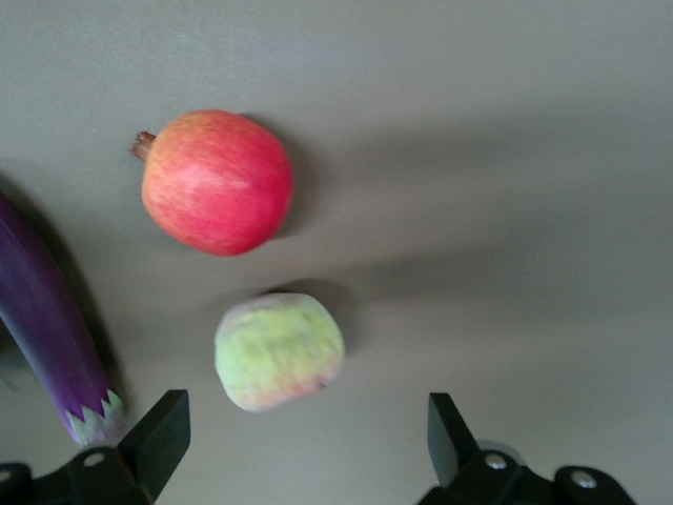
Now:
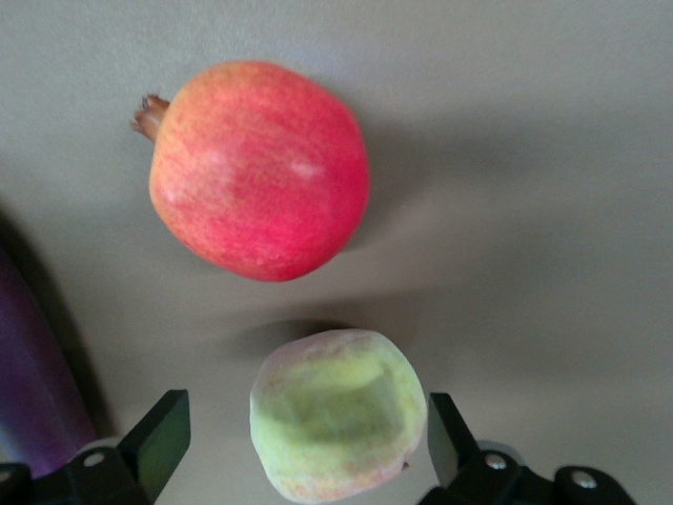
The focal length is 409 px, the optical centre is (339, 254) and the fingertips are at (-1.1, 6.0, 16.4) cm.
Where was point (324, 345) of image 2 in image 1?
[263, 302]
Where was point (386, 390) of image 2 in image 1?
[306, 332]
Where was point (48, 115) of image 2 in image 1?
[71, 138]
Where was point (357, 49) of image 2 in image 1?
[287, 95]
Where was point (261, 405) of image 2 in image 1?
[221, 342]
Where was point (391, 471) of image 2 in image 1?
[309, 386]
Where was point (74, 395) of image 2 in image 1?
[91, 347]
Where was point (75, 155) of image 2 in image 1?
[89, 167]
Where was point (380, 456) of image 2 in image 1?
[298, 373]
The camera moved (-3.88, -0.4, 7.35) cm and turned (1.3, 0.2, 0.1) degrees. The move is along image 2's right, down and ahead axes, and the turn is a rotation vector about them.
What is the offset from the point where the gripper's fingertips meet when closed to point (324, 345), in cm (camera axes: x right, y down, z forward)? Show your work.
Same point in image 1: (263, 302)
Lens distortion: small
Corrected for the turn = (263, 302) rotated by (-1.3, -0.2, -0.1) degrees = (261, 312)
Disparity in x = 261 - 324 = -63 px
Pixels from centre = 261 - 339 = -78 px
Depth = (focal length × move right - pixels from centre × move ahead) / disparity = (409 × (-3.88) - (-78) × 7.35) / (-63) = (-1586.92 - (-573.3)) / (-63) = -1013.62 / (-63) = 16.1 cm
Right of the camera = (x - centre x) × depth / focal length = (324 - 339) × 16.1 / 409 = -0.6 cm
Down from the camera = (y - centre y) × depth / focal length = (345 - 254) × 16.1 / 409 = 3.6 cm
From the fingertips = (right, down, depth) - fingertips = (-0.6, 3.6, 16.1) - (-1.1, 6.0, 16.4) = (0.5, -2.4, -0.3) cm
If I closed now, would that point be between the fingertips? no
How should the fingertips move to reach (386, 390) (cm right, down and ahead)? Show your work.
Same point in image 1: (306, 332)
Lens distortion: small
Corrected for the turn = (306, 332) rotated by (-1.3, -0.2, -0.1) degrees = (305, 342)
Disparity in x = 305 - 386 = -81 px
Pixels from centre = 305 - 339 = -34 px
Depth = (focal length × move right - pixels from centre × move ahead) / disparity = (409 × (-3.88) - (-34) × 7.35) / (-81) = (-1586.92 - (-249.9)) / (-81) = -1337.02 / (-81) = 16.5 cm
Right of the camera = (x - centre x) × depth / focal length = (386 - 339) × 16.5 / 409 = 1.9 cm
Down from the camera = (y - centre y) × depth / focal length = (390 - 254) × 16.5 / 409 = 5.5 cm
From the fingertips = (right, down, depth) - fingertips = (1.9, 5.5, 16.5) - (-1.1, 6.0, 16.4) = (3.0, -0.5, 0.1) cm
If I closed now, would that point be between the fingertips? maybe
